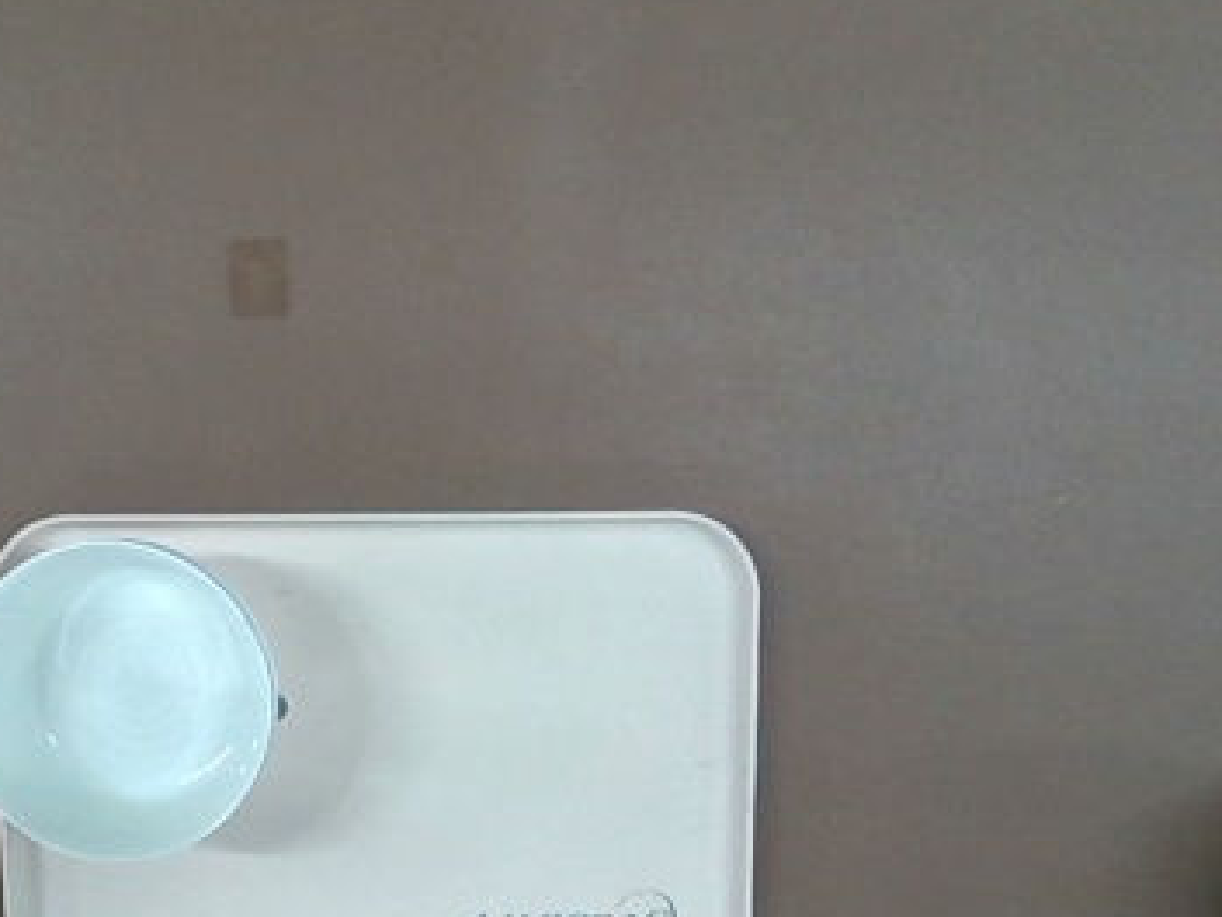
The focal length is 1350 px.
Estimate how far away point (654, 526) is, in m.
0.53
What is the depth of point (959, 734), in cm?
54.2
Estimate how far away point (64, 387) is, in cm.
53.5
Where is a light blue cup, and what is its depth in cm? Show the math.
Location: (116, 696)
Edges: (114, 540), (114, 859)
Apparent size = 859 - 540 = 319 px
True size ≈ 12.0 cm
Distance from the camera = focal length * true size / apparent size = 1350 * 12.0 / 319 = 50.8 cm
